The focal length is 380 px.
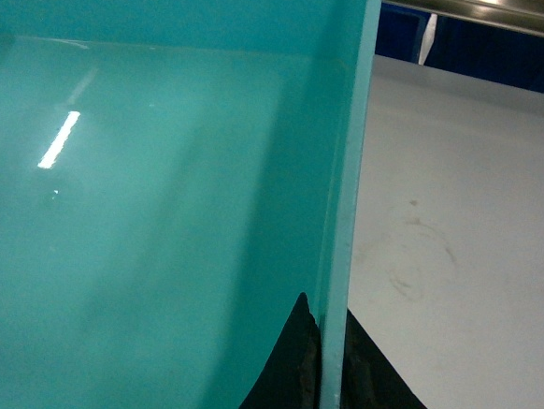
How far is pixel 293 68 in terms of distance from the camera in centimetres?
21.2

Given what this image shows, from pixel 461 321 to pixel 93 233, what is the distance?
0.814 feet

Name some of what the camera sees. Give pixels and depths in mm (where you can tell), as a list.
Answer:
- steel rail (483, 4)
- tabletop (464, 220): 304 mm

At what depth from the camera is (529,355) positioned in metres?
0.250

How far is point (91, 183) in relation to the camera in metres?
0.207

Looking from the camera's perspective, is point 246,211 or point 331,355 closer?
point 331,355

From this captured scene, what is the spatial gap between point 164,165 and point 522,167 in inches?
12.54

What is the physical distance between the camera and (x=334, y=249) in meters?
0.084

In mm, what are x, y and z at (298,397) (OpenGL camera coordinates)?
(5, -34, -64)

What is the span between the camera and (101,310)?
18.0 centimetres

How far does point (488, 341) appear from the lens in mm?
255

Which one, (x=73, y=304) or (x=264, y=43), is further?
(x=264, y=43)

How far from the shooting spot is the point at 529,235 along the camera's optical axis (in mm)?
298

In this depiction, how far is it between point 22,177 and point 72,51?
0.086 m

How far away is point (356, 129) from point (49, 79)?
22.2cm

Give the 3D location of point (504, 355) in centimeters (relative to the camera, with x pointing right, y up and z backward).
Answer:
(16.1, -10.5, -25.0)

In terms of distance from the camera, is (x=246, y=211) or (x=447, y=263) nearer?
(x=246, y=211)

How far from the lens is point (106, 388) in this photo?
0.166 meters
